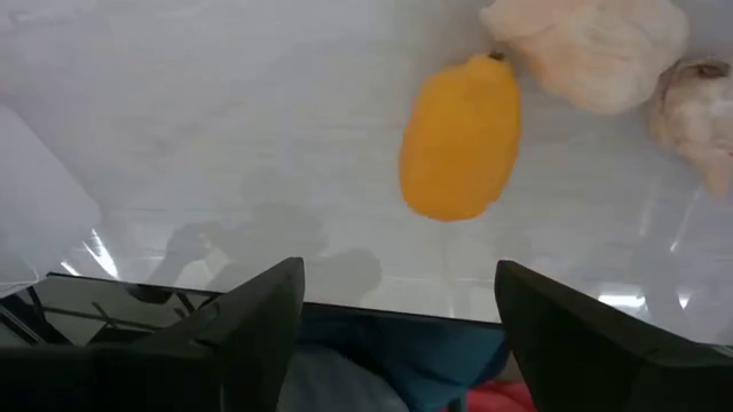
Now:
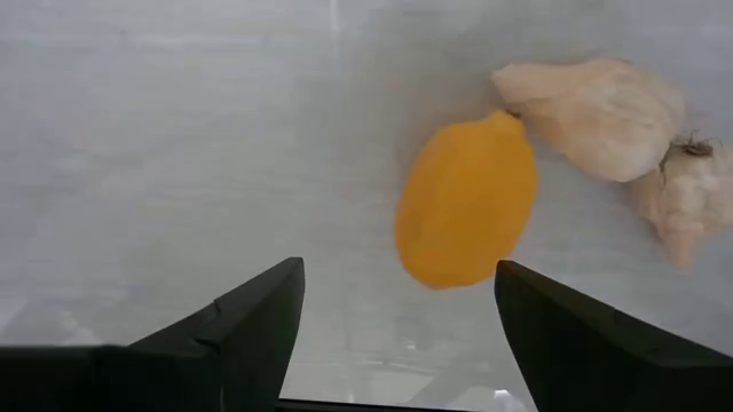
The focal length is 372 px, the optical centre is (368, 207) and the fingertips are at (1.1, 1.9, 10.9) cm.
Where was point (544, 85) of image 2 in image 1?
[526, 21]
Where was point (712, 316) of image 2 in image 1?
out of view
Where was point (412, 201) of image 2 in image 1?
[407, 146]
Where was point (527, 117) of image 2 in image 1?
[516, 54]
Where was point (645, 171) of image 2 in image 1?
[632, 104]
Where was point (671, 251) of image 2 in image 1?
[705, 178]
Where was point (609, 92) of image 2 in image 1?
[587, 24]
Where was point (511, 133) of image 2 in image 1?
[489, 77]
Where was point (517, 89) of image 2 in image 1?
[501, 28]
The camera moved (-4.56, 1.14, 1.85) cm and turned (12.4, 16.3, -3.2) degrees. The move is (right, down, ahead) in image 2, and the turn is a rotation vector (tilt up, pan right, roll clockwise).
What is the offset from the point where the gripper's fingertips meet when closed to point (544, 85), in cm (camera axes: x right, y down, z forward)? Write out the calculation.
In image 1: (526, 21)
Lens distortion: small
With the camera's turn undone = (526, 21) rotated by (-12.4, -16.3, 3.2) degrees = (411, 128)
Shift in x = 411 - 544 = -133 px
Pixels from centre = 411 - 368 = 43 px
Depth = (focal length * move right - pixels from centre * move ahead) / shift = (372 * (-4.56) - 43 * 1.85) / (-133) = (-1696.32 - 79.55) / (-133) = -1775.87 / (-133) = 13.4 cm
Right of the camera = (x - centre x) * depth / focal length = (544 - 368) * 13.4 / 372 = 6.3 cm
Down from the camera = (y - centre y) * depth / focal length = (85 - 207) * 13.4 / 372 = -4.4 cm
From the fingertips = (right, down, depth) - fingertips = (6.3, -4.4, 13.4) - (1.1, 1.9, 10.9) = (5.2, -6.3, 2.5) cm
Would the fingertips close on that exact spot? no
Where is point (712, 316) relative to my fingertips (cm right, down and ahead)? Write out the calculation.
In image 1: out of view, so can't triangulate
Estimated depth ≈ 19.3 cm
Right of the camera ≈ 18.1 cm
Down from the camera ≈ 5.7 cm
From the fingertips = (right, down, depth) - fingertips = (18.1, 5.7, 19.3) - (1.1, 1.9, 10.9) = (17.0, 3.8, 8.4) cm
Would the fingertips close on that exact spot? no
